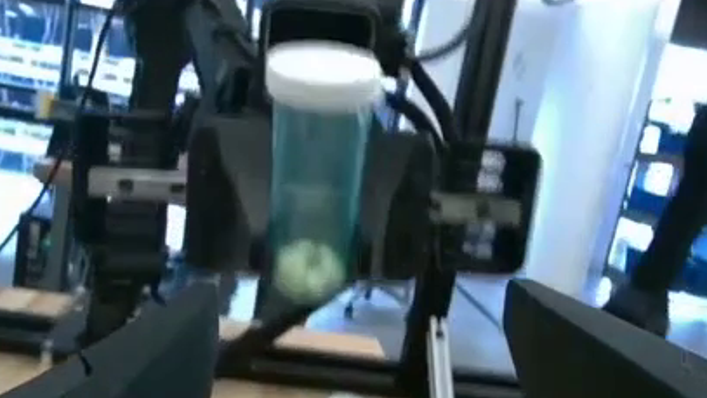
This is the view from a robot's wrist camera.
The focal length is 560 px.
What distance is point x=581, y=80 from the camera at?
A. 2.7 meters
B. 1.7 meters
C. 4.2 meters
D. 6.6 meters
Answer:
C. 4.2 meters
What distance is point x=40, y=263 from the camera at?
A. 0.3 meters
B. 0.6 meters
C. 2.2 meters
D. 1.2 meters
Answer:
C. 2.2 meters
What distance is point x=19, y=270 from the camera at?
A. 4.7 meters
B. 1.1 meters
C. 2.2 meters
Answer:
C. 2.2 meters
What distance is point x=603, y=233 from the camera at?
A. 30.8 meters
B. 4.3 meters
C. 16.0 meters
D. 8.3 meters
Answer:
B. 4.3 meters
